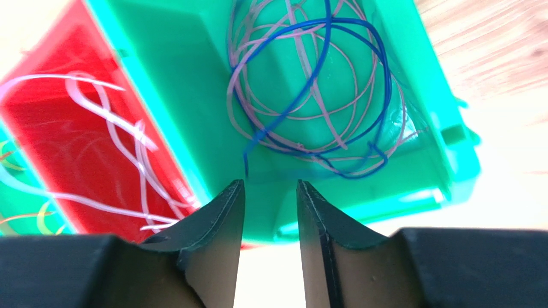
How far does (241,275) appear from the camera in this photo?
270 millimetres

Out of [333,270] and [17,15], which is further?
[17,15]

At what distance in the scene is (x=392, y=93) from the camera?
0.17 metres

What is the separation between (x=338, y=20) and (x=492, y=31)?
0.262 feet

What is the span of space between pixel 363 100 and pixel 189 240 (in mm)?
142

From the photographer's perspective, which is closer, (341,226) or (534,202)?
(341,226)

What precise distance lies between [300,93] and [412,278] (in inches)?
6.48

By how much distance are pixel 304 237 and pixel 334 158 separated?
0.322 ft

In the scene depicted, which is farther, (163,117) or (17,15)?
(17,15)

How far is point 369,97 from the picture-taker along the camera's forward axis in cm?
17.2

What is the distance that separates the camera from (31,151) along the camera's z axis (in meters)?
0.19

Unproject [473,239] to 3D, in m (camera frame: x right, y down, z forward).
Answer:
(0.025, 0.011, 0.033)

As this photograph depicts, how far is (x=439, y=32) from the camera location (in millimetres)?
150

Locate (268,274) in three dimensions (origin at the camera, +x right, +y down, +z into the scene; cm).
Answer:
(-0.2, 11.3, 25.6)

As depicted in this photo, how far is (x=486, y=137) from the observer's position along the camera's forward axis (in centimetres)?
15.9

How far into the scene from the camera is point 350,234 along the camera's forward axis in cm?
7.4

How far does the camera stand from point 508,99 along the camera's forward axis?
0.15 m
